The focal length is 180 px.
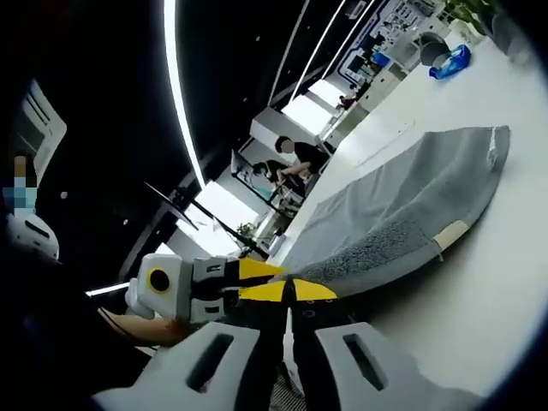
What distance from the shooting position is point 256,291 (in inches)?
3.57

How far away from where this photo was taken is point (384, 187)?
1.073 feet

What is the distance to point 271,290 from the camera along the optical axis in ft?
0.303

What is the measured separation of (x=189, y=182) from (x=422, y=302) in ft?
15.402

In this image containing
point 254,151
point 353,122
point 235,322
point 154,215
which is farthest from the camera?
point 254,151

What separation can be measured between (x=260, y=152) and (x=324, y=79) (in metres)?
3.944

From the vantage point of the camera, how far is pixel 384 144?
460mm

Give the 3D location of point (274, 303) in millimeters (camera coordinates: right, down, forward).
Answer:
(-5, 53, 81)

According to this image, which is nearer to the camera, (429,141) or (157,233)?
(429,141)

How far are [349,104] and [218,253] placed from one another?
4.591 metres

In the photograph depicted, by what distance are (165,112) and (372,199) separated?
3.001m

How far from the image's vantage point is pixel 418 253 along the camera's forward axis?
119mm

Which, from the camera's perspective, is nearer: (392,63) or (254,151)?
(392,63)

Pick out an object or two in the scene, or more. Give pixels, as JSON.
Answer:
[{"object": "towel", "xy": [402, 218]}, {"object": "white table", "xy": [479, 300]}]

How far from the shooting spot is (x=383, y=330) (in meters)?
0.129

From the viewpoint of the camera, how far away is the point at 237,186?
5035 mm

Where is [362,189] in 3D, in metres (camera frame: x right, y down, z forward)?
(0.199, -0.025, 0.423)

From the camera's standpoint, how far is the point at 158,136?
2341mm
